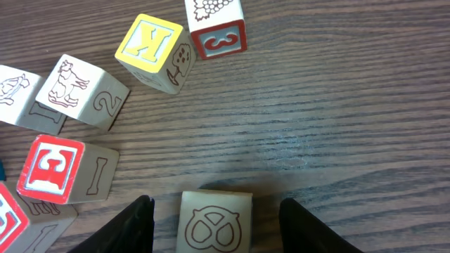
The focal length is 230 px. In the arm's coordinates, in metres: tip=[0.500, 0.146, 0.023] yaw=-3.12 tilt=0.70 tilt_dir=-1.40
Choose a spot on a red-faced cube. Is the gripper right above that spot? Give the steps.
Red-faced cube: pixel (216, 22)
Going straight down, the gripper lands at: (222, 209)
Error right in the image ≈ -0.004 m
Error up in the image ≈ 0.092 m
Image right, in the arm's axes = (cos(yaw), sin(yaw)) = (cos(-3.12), sin(-3.12)) = (-1.000, -0.022)
Image up, in the arm's axes = (-sin(yaw), cos(yaw)) = (0.022, -1.000)
Move = error right · image right + error up · image up = -0.004 · (-1.000, -0.022) + 0.092 · (0.022, -1.000) = (0.006, -0.092) m
Target = tip + move = (0.500, 0.146) + (0.006, -0.092) = (0.506, 0.054) m
Distance to move = √(0.006² + (-0.092)²) = 0.092 m
Lined up (within 0.02 m)? 0.092 ≥ 0.02, so no
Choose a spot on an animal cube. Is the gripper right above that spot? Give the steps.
Animal cube: pixel (155, 53)
Going straight down, the gripper lands at: (222, 209)
Error right in the image ≈ -0.036 m
Error up in the image ≈ 0.076 m
Image right, in the arm's axes = (cos(yaw), sin(yaw)) = (cos(-3.12), sin(-3.12)) = (-1.000, -0.022)
Image up, in the arm's axes = (-sin(yaw), cos(yaw)) = (0.022, -1.000)
Move = error right · image right + error up · image up = -0.036 · (-1.000, -0.022) + 0.076 · (0.022, -1.000) = (0.038, -0.075) m
Target = tip + move = (0.500, 0.146) + (0.038, -0.075) = (0.538, 0.071) m
Distance to move = √(0.038² + (-0.075)²) = 0.084 m
Lined up (within 0.02 m)? 0.084 ≥ 0.02, so no
